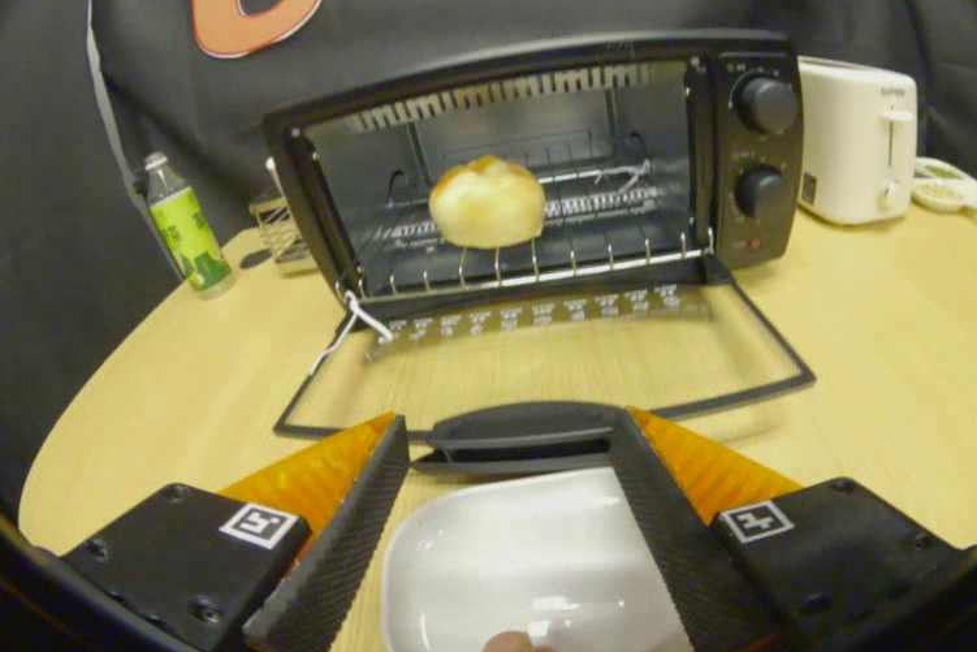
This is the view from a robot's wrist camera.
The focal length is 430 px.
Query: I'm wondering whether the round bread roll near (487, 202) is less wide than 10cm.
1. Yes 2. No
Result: 1
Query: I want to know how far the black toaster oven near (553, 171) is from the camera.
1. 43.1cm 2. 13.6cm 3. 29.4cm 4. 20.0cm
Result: 1
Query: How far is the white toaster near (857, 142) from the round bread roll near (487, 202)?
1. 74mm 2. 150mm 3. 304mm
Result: 3
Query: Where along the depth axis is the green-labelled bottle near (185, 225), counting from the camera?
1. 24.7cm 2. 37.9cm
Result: 2
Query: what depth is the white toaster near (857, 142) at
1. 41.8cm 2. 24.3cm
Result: 2
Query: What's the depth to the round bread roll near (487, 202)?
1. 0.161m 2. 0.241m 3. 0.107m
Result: 2
